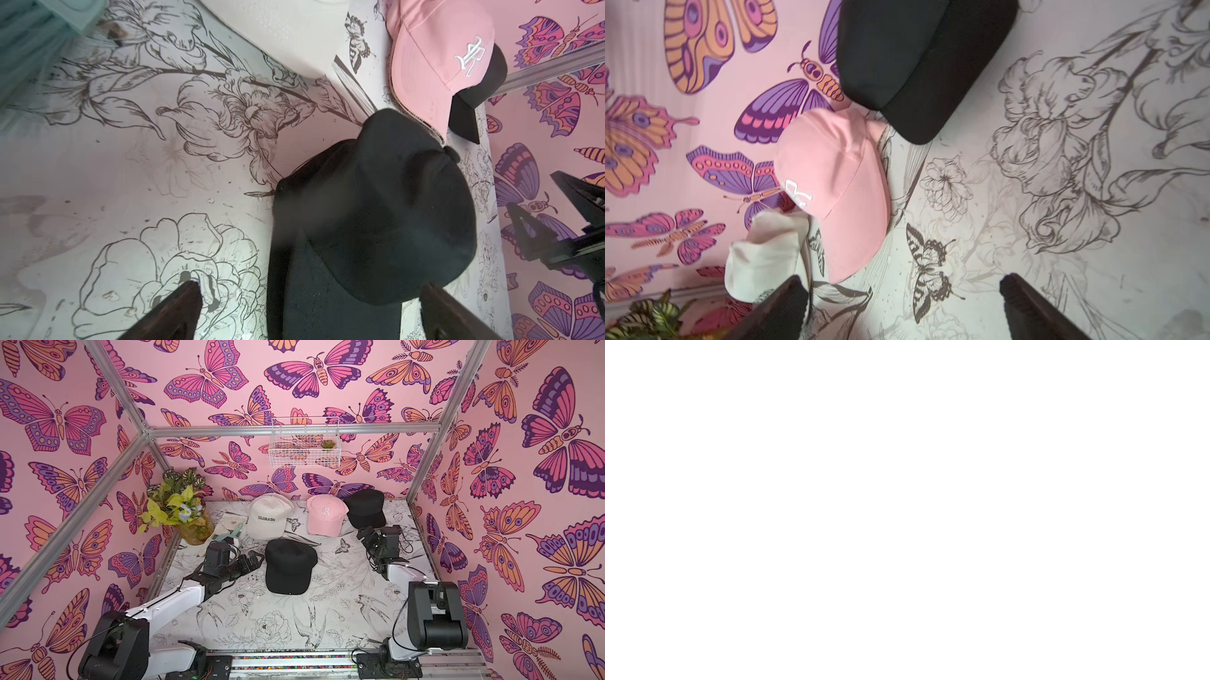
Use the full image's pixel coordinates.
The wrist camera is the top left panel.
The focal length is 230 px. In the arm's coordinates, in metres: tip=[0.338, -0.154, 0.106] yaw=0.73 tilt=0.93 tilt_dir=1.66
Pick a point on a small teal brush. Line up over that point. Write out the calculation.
Small teal brush: pixel (53, 0)
Spot straight below the gripper: (230, 263)
Gap right in the image ≈ -0.111 m
Gap up in the image ≈ 0.135 m
Image right, in the arm's axes = (cos(yaw), sin(yaw)) = (cos(0.73), sin(0.73)) = (0.745, 0.667)
Image up, in the arm's axes = (-sin(yaw), cos(yaw)) = (-0.667, 0.745)
Move = gap right × image right + gap up × image up = -0.111 × (0.745, 0.667) + 0.135 × (-0.667, 0.745) = (-0.173, 0.027) m
Goal = tip + move = (0.338, -0.154) + (-0.173, 0.027) = (0.165, -0.127) m
Length of the move = √((-0.173)² + 0.027²) = 0.175 m
Already lined up (within 0.02 m)? 0.175 ≥ 0.02, so no
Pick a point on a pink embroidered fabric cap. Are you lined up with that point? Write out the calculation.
Pink embroidered fabric cap: pixel (437, 39)
Spot straight below the gripper: (230, 263)
Gap right in the image ≈ 0.245 m
Gap up in the image ≈ 0.264 m
Image right, in the arm's axes = (cos(yaw), sin(yaw)) = (cos(0.73), sin(0.73)) = (0.745, 0.667)
Image up, in the arm's axes = (-sin(yaw), cos(yaw)) = (-0.667, 0.745)
Move = gap right × image right + gap up × image up = 0.245 × (0.745, 0.667) + 0.264 × (-0.667, 0.745) = (0.006, 0.360) m
Goal = tip + move = (0.338, -0.154) + (0.006, 0.360) = (0.344, 0.206) m
Length of the move = √(0.006² + 0.360²) = 0.360 m
Lined up (within 0.02 m)? 0.360 ≥ 0.02, so no
